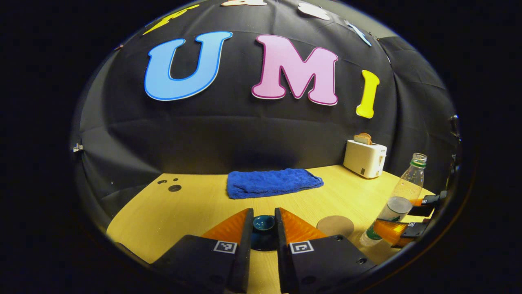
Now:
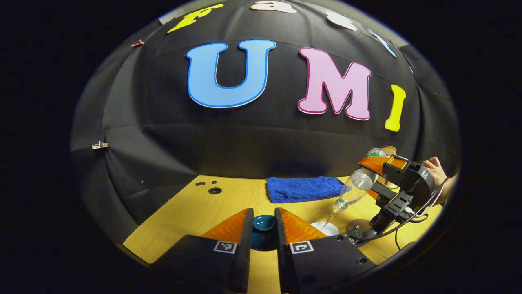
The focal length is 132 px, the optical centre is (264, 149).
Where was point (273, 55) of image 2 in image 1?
[229, 44]
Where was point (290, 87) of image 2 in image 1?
[244, 73]
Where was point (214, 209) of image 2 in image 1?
[172, 207]
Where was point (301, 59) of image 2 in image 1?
[258, 45]
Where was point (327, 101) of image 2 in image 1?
[286, 86]
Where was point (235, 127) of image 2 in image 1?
[188, 119]
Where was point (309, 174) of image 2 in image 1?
[273, 167]
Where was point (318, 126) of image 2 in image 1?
[277, 112]
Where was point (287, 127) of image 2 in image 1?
[241, 115]
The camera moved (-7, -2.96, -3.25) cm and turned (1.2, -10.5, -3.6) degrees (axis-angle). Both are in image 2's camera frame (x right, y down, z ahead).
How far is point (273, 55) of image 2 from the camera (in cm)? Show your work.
Same point in image 1: (229, 44)
Lens distortion: too large to triangulate
Depth by eye ≈ 34.1 cm
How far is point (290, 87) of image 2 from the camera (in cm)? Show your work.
Same point in image 1: (244, 73)
Lens distortion: too large to triangulate
Depth by eye ≈ 39.3 cm
